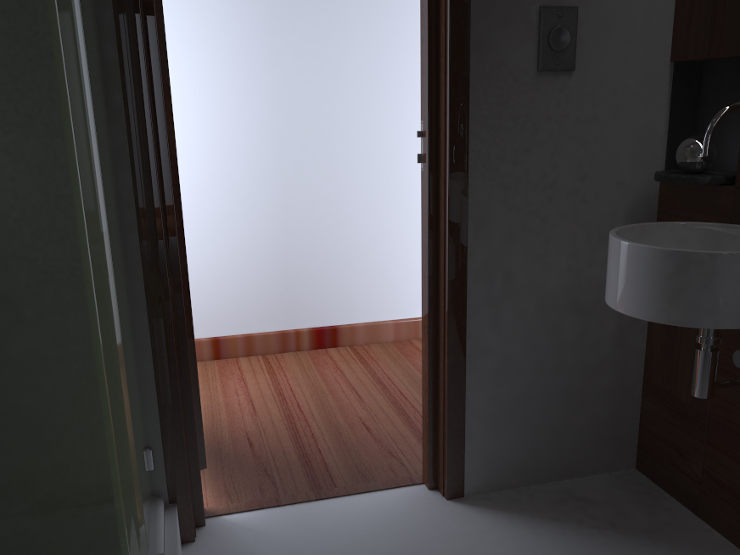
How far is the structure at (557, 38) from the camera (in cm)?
200.5
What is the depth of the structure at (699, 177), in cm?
206.7
